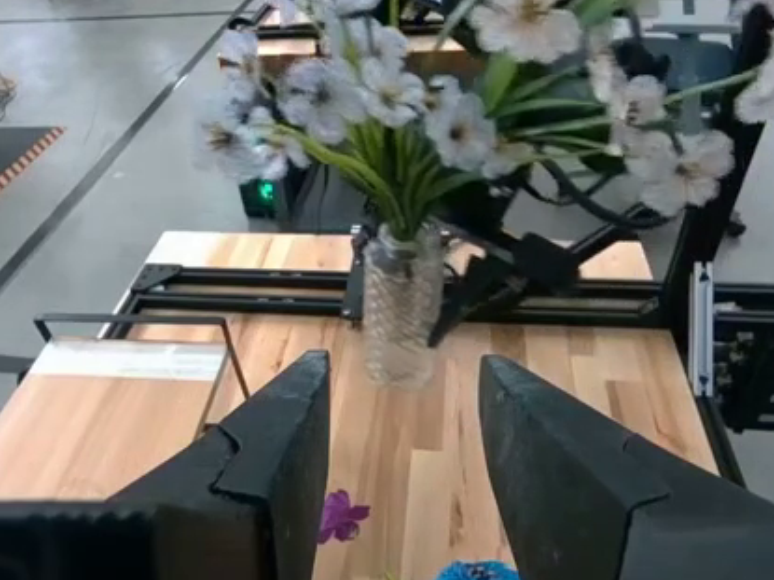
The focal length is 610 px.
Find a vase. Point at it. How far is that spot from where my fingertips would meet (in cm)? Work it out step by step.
Where the fingertips would meet: at (414, 386), depth: about 11.0 cm
Vase: at (401, 263), depth: about 39.2 cm
Forward = object depth - fingertip depth = 39.2 - 11.0 = 28.2 cm
Right of the fingertips: about 1.8 cm
Down from the fingertips: about -3.0 cm
Straight-line distance = sqrt(forward^2 + right^2 + down^2) = sqrt(28.2^2 + 1.8^2 + (-3.0)^2) = 28.4 cm
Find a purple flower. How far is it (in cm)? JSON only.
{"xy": [340, 515], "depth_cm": 61.3}
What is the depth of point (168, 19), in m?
4.623
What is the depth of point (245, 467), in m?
0.066
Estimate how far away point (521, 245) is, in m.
0.408
